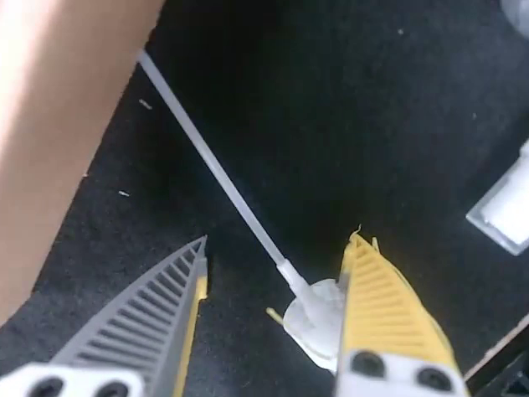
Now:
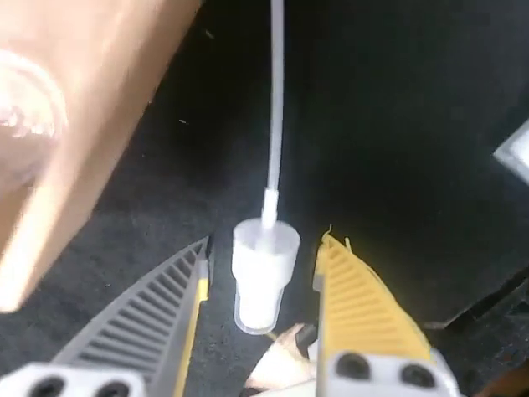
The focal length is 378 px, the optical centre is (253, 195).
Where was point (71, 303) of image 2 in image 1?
hidden
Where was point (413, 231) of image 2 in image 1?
hidden
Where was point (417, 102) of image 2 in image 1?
[377, 166]
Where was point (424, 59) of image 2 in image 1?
[381, 121]
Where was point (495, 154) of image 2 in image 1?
[469, 218]
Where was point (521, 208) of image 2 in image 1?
[505, 276]
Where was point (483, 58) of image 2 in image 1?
[445, 117]
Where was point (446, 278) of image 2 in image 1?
hidden
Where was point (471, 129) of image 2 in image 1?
[440, 192]
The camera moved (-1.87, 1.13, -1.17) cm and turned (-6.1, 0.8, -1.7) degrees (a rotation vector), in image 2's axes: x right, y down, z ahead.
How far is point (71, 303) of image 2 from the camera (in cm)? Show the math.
Same point in image 1: hidden, so can't triangulate
Depth ≈ 16.8 cm
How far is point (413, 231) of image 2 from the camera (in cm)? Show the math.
Same point in image 1: hidden, so can't triangulate
Depth ≈ 15.1 cm
